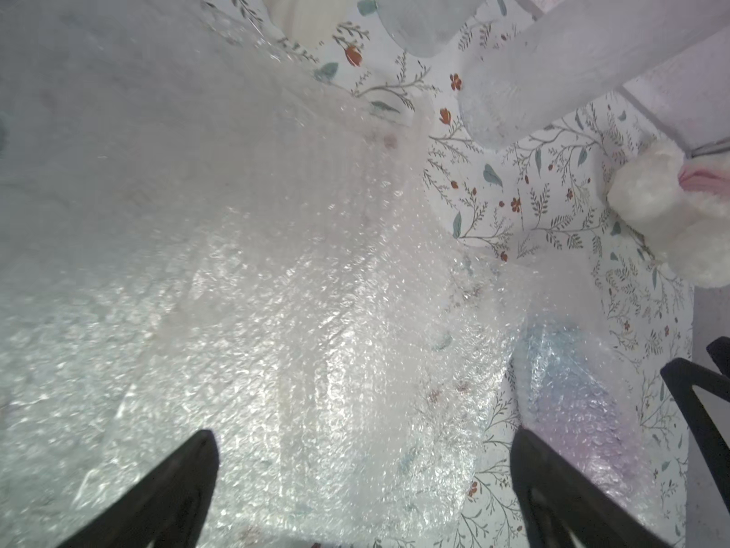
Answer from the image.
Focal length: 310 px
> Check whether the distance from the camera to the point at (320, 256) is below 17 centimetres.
No
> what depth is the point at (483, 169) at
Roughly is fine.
32 centimetres
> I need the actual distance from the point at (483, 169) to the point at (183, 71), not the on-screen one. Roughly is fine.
27 centimetres
